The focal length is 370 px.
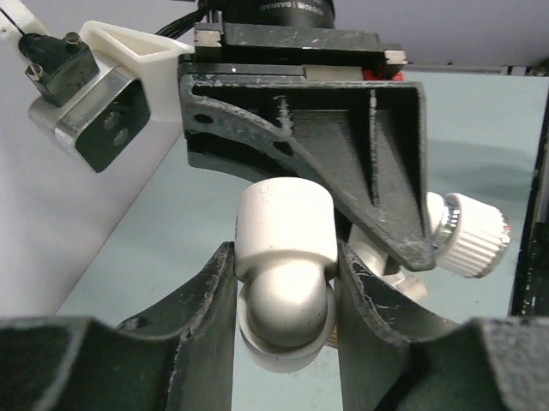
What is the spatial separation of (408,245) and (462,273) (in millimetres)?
39

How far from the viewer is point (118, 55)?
155mm

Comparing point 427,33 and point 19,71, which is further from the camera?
point 427,33

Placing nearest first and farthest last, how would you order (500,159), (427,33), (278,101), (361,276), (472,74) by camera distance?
(361,276) → (278,101) → (500,159) → (472,74) → (427,33)

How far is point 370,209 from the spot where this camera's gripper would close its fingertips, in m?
0.037

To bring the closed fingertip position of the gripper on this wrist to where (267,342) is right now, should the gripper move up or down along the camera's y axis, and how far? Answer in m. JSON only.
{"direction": "down", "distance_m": 0.025}

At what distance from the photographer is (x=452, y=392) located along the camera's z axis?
43 mm

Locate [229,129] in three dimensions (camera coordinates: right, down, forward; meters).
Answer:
(-0.018, -0.031, 0.150)

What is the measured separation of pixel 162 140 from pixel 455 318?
2.239 ft

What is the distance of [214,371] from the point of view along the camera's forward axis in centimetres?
8.2

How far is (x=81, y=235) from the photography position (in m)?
0.726

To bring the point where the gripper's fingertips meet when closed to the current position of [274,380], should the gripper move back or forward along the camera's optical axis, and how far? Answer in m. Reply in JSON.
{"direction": "forward", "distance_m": 0.350}

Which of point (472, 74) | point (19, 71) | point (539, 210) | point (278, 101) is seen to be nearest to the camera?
point (278, 101)

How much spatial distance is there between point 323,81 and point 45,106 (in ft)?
0.363

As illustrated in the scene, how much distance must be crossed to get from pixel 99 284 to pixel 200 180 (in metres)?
0.272

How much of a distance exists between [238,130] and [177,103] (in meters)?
0.043

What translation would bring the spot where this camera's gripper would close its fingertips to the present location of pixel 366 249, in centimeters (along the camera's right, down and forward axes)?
(3.4, 0.2, 1.4)

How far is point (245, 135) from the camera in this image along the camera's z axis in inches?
5.96

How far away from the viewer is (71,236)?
711 mm

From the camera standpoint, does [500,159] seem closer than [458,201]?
No

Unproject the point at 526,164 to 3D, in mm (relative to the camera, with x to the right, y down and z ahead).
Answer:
(385, -62, 536)

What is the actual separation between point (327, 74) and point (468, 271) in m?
0.111

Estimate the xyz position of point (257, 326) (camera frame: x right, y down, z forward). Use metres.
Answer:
(-0.005, 0.038, 0.115)

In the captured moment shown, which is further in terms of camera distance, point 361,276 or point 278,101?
point 278,101

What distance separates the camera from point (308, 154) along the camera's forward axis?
0.147 metres

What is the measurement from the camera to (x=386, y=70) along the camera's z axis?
159 millimetres

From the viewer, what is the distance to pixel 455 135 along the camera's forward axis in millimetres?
609
